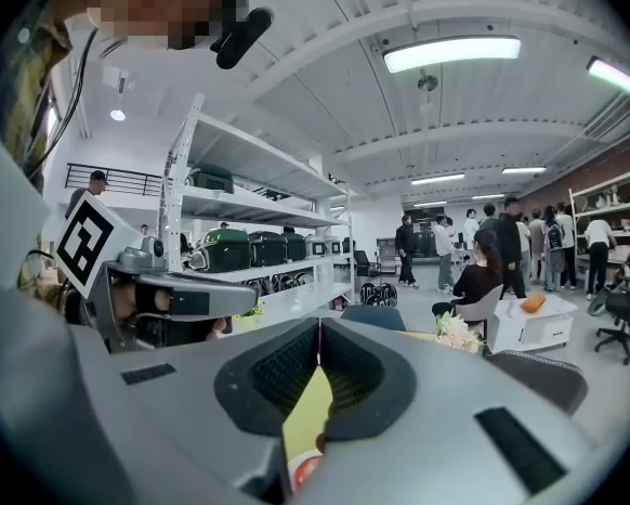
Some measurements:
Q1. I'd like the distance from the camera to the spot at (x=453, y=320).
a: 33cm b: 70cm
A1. a

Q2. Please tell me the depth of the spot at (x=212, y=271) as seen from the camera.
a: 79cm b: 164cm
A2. a

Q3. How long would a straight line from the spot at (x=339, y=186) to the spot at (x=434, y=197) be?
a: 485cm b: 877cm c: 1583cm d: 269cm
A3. a

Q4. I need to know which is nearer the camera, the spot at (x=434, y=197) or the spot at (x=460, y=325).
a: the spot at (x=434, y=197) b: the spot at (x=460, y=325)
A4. b

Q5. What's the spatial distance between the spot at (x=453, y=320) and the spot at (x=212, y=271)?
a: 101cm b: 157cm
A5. a

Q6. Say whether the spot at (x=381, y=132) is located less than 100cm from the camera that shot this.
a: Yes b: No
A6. b

